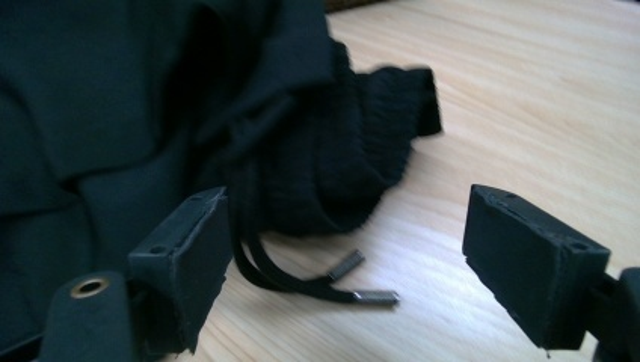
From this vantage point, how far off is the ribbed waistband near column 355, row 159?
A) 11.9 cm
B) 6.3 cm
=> A
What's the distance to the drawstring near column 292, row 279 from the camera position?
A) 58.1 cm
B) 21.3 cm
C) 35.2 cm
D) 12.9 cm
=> D
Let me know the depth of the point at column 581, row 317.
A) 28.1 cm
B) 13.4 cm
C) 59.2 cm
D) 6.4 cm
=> D
